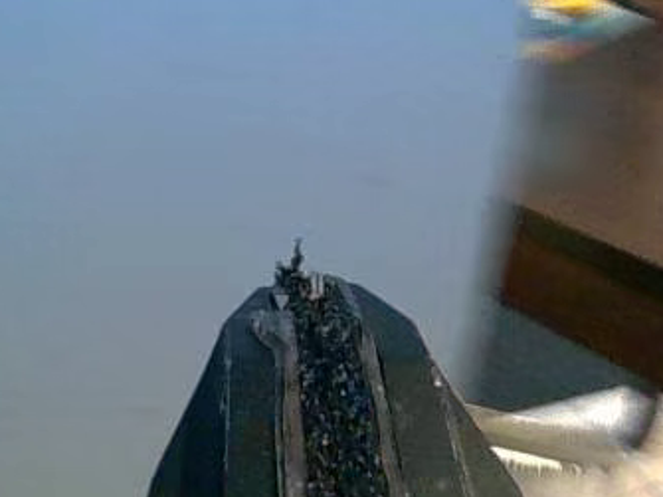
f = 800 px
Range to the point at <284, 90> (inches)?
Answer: about 10.4 in
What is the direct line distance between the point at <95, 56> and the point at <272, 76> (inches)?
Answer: about 2.3 in
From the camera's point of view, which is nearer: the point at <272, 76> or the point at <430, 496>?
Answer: the point at <430, 496>
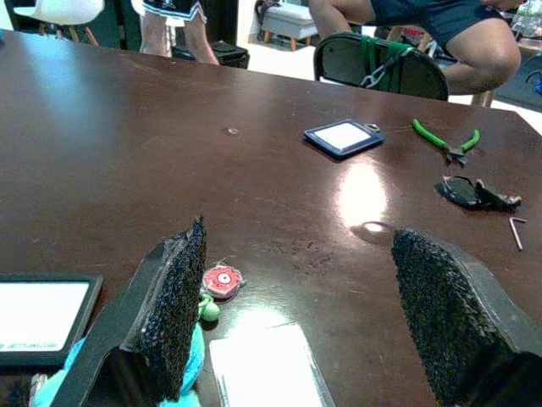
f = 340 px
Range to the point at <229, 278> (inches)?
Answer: about 9.6 in
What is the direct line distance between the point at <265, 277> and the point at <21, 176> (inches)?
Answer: about 10.1 in
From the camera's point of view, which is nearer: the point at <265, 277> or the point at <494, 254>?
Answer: the point at <265, 277>
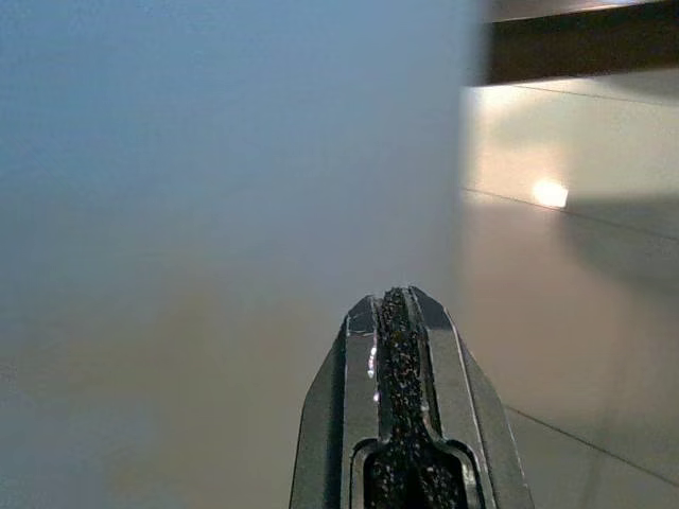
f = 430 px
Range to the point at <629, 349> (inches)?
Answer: about 31.0 in
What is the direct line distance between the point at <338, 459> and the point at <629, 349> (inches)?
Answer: about 35.4 in
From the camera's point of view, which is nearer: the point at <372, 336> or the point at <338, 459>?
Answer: the point at <338, 459>
